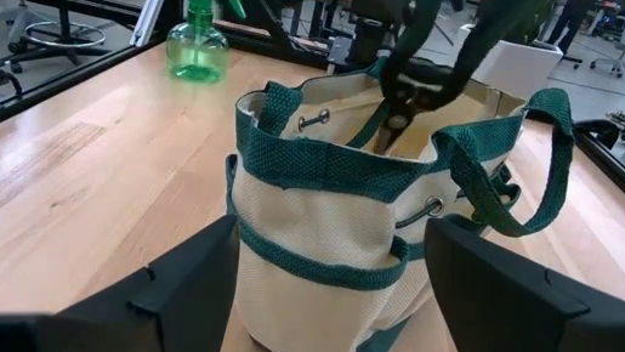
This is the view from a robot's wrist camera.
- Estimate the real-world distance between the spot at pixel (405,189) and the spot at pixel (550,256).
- 0.289 m
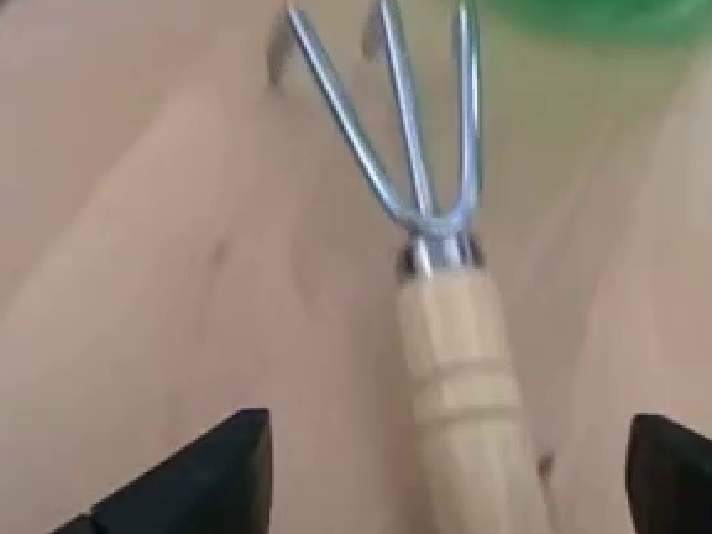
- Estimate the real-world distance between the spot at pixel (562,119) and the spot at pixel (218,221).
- 0.076 m
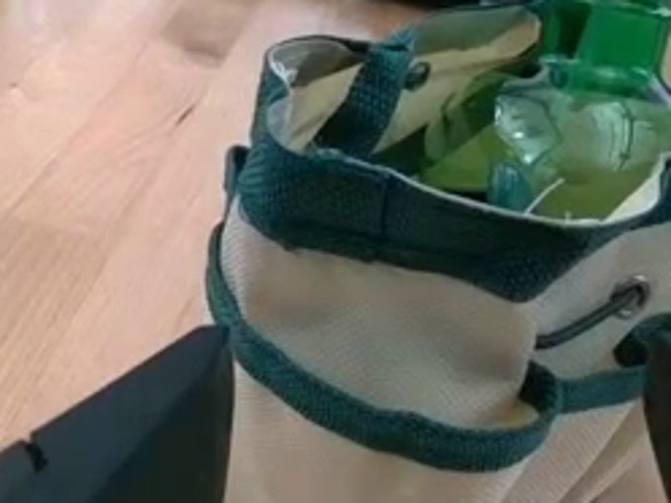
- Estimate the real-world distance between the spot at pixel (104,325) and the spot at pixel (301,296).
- 0.173 m
